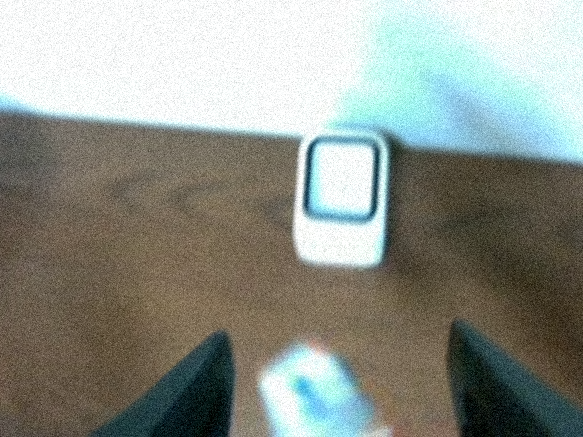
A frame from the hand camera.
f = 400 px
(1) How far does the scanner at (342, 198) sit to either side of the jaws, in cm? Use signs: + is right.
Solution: 0.8
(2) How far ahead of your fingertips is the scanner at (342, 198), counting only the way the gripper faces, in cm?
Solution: 28.3
